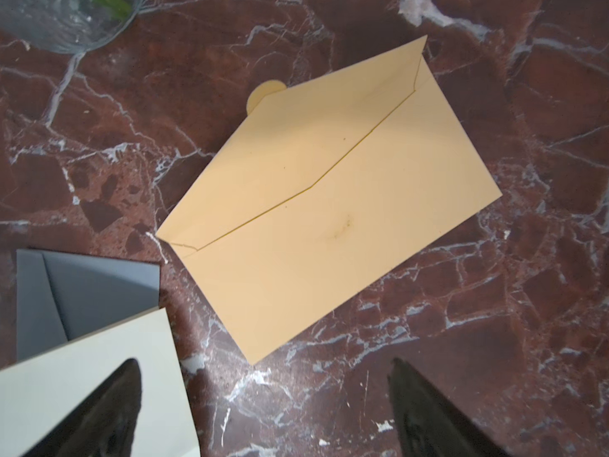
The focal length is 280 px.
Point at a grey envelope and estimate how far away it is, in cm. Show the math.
Position in the image: (78, 294)
Endpoints: (17, 304), (158, 305)
Apparent span = √((158 − 17)² + (305 − 304)²) = 141 px
Actual span ≈ 11.3 cm
Distance = focal length × actual span ÷ apparent span = 280 × 11.3 ÷ 141 = 22.4 cm
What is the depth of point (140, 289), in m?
0.219
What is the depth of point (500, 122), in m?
0.201
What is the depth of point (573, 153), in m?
0.202
